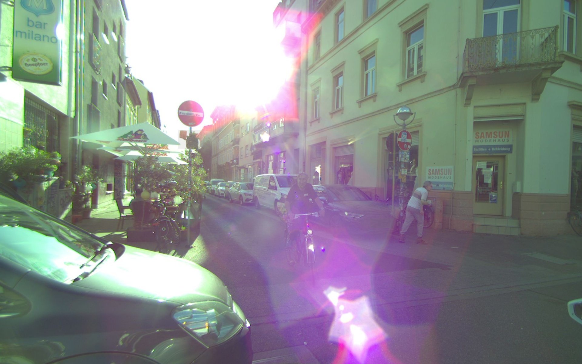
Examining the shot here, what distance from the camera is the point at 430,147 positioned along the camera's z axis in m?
10.8

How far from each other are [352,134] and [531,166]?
25.8 feet

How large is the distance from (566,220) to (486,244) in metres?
4.10

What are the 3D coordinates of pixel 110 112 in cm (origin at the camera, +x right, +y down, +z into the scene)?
(-1052, -395, 1714)

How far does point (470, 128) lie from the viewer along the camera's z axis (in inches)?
409

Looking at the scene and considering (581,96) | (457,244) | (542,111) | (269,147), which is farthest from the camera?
(269,147)

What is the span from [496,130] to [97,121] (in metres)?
16.8

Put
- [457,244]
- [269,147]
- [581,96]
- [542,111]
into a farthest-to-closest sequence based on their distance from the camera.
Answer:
1. [269,147]
2. [581,96]
3. [542,111]
4. [457,244]

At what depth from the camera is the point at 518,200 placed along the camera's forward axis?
9.17 m

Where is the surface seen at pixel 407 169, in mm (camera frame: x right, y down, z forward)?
(4836, -587, 12656)

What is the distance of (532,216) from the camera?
9011 millimetres

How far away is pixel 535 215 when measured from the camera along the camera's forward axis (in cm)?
904

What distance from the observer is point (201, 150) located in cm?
7501

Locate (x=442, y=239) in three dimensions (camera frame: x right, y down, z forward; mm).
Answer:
(4043, 1430, 8065)

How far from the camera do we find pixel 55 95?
892 centimetres

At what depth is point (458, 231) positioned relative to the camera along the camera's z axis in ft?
30.0

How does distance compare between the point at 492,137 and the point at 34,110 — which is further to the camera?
the point at 492,137

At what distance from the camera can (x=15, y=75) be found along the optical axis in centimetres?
612

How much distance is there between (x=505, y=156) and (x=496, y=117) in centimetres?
133

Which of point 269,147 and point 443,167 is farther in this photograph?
point 269,147

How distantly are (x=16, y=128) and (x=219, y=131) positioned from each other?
51.4 metres

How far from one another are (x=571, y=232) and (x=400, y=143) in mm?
5956

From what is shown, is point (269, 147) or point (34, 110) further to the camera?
point (269, 147)
